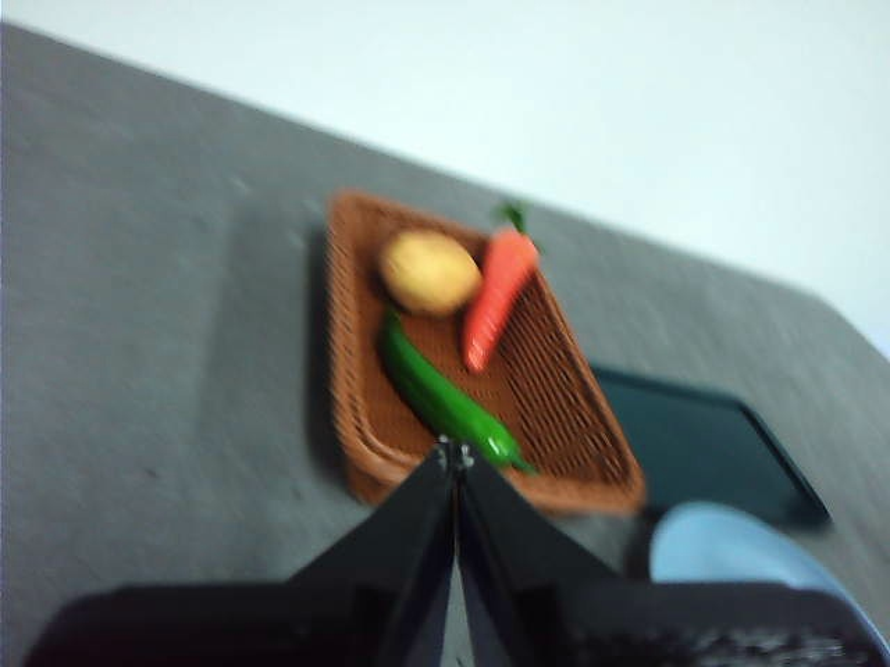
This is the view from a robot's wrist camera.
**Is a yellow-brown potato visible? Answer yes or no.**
Yes.

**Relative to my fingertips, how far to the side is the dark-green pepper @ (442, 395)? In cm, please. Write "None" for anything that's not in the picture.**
That's 0.8 cm left.

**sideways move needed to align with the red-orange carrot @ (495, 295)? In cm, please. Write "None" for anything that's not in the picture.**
3.3 cm right, roughly.

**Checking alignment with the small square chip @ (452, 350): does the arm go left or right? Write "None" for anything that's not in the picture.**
None

